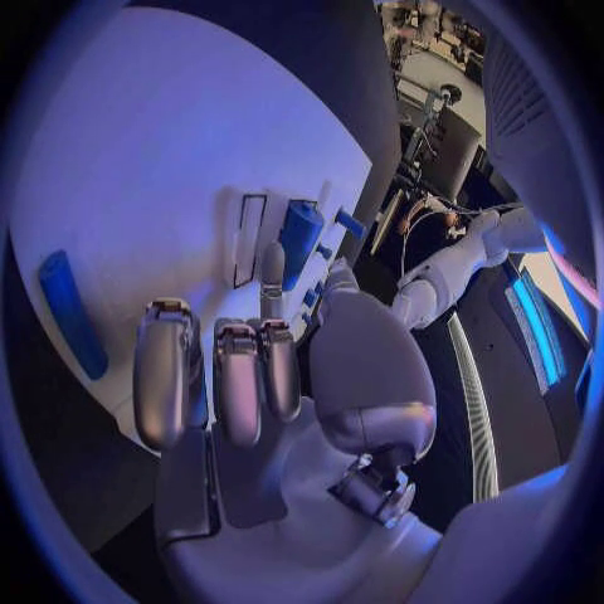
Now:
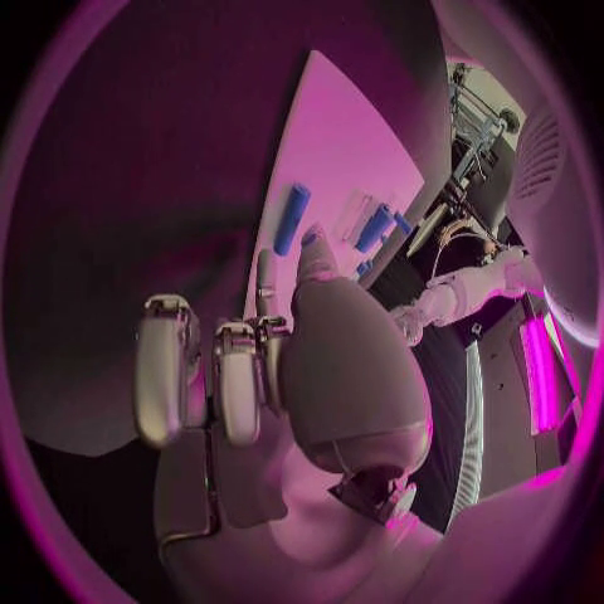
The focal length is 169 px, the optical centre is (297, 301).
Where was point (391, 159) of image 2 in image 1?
[298, 125]
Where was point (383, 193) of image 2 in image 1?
[302, 189]
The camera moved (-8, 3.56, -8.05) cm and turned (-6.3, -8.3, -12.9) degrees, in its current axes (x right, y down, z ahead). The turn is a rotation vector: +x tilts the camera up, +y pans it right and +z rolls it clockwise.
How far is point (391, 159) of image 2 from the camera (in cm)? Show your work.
In image 1: (298, 125)
Lens distortion: too large to triangulate
Estimated depth ≈ 16.1 cm
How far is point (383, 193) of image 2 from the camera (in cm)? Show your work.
In image 1: (302, 189)
Lens distortion: too large to triangulate
Estimated depth ≈ 20.6 cm
